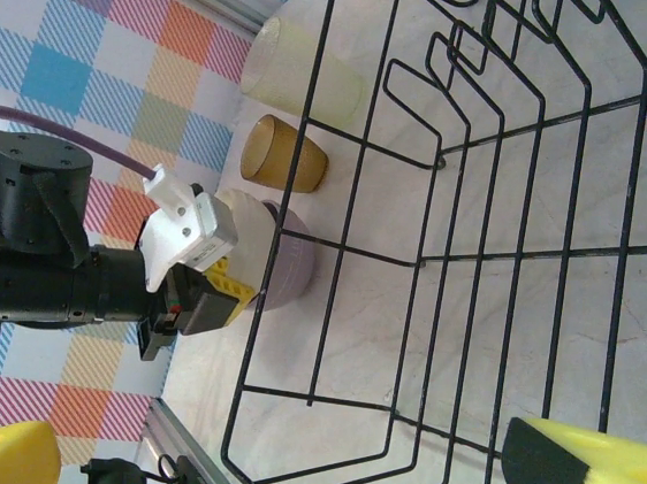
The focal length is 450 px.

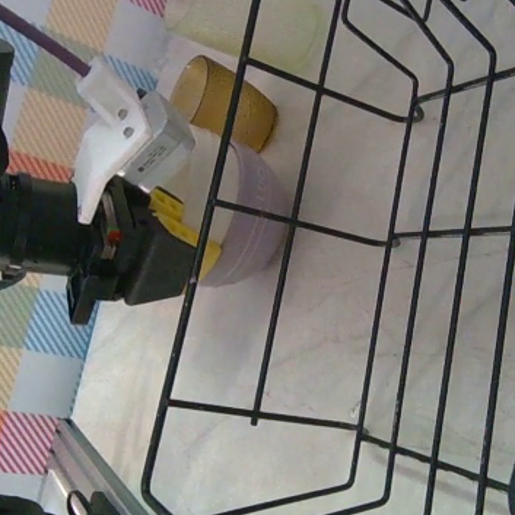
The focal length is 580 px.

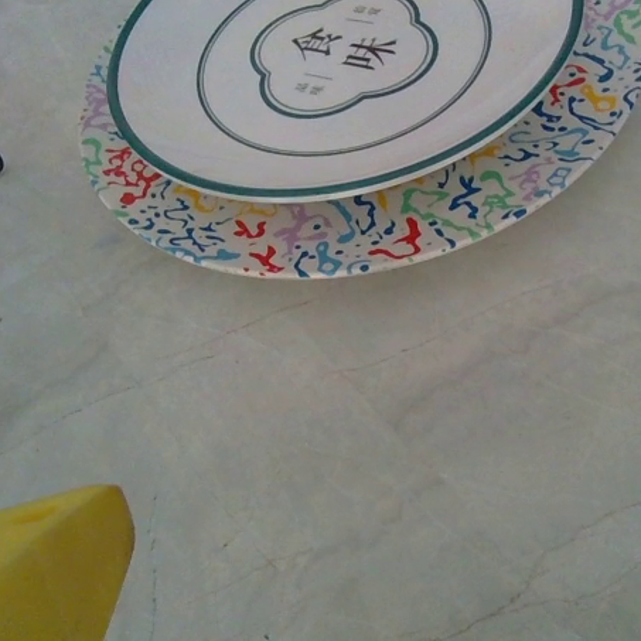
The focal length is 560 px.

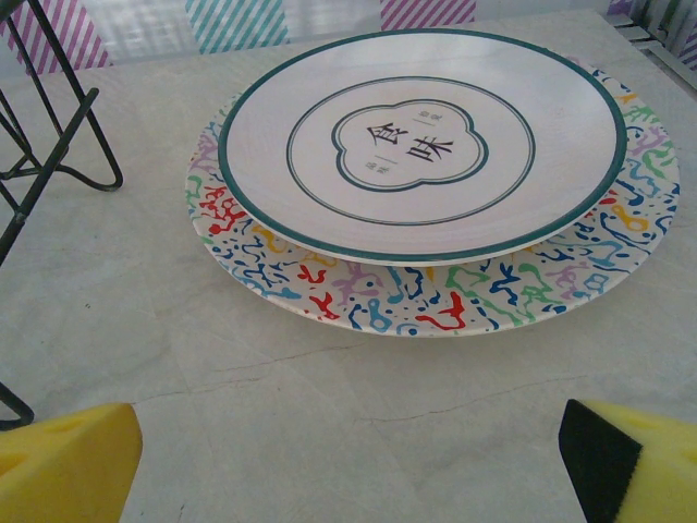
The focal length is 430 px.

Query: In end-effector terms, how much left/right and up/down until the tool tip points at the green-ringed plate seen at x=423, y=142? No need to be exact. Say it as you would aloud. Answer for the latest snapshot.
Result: Right: four centimetres, up: three centimetres
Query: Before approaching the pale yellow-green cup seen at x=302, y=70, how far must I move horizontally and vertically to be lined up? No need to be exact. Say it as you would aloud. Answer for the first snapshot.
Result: Right: two centimetres, up: six centimetres
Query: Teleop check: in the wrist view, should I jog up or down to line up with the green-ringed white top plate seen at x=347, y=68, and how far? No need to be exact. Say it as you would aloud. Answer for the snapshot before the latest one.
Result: Up: six centimetres
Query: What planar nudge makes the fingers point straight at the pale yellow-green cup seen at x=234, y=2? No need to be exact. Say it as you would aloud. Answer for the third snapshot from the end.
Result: Right: one centimetre, up: six centimetres
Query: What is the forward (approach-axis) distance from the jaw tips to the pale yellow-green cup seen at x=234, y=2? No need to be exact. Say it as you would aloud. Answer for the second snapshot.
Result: Forty centimetres
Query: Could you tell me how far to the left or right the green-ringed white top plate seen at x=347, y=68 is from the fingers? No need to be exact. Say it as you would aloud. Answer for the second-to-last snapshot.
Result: Left: two centimetres
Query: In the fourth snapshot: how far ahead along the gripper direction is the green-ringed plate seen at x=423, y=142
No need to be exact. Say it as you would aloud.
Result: Seventeen centimetres
